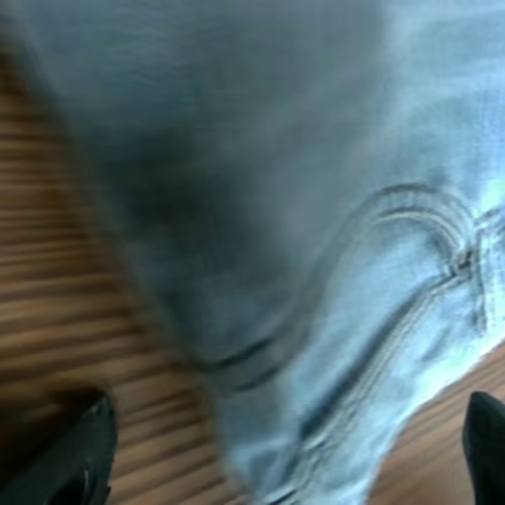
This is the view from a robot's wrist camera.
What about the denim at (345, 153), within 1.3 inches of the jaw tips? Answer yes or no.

No

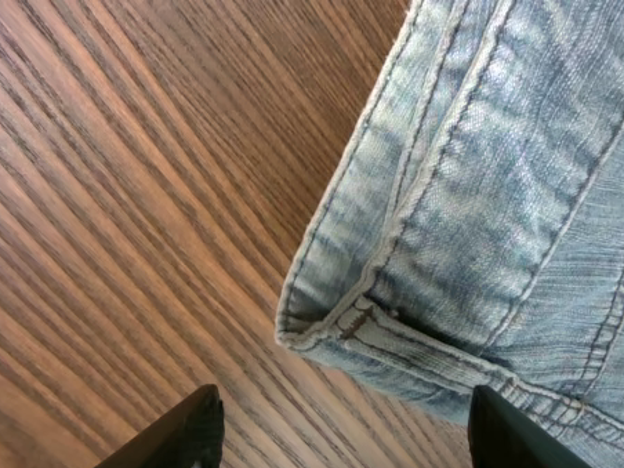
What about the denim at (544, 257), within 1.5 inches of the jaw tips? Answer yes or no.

No

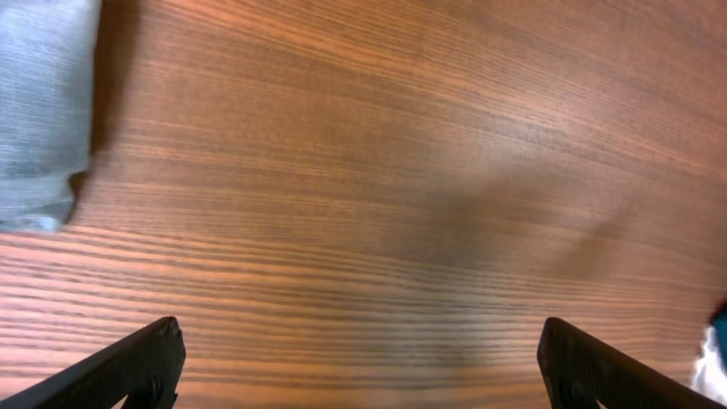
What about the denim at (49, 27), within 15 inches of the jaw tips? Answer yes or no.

Yes

